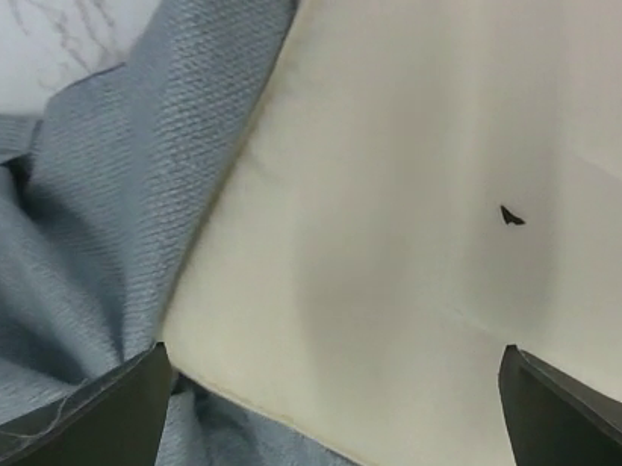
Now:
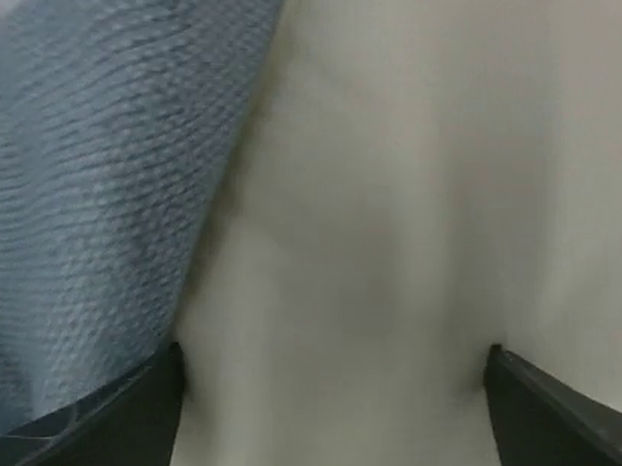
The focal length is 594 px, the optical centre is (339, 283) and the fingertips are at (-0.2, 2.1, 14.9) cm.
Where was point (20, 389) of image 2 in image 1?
[120, 284]
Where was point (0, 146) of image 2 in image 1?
[124, 125]
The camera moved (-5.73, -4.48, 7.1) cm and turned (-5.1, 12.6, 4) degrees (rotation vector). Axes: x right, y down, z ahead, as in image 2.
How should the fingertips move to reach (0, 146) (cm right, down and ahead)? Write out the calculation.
Same point in image 1: (124, 125)
Lens distortion: small
Corrected for the turn = (124, 125) rotated by (5.1, -12.6, -4) degrees = (-64, 67)
Disparity in y = 67 − 146 = -79 px
Pixels from centre = 67 − 283 = -216 px
Depth = (focal length × move down − pixels from centre × move ahead) ÷ disparity = (594 × (-4.48) − (-216) × 7.1) ÷ (-79) = (-2661.12 − (-1533.6)) ÷ (-79) = -1127.52 ÷ (-79) = 14.3 cm
Right of the camera = (x − centre x) × depth ÷ focal length = (0 − 339) × 14.3 ÷ 594 = -8.2 cm
Down from the camera = (y − centre y) × depth ÷ focal length = (146 − 283) × 14.3 ÷ 594 = -3.3 cm
From the fingertips = (right, down, depth) − fingertips = (-8.2, -3.3, 14.3) − (-0.2, 2.1, 14.9) = (-8.0, -5.4, -0.6) cm
Between the fingers? no
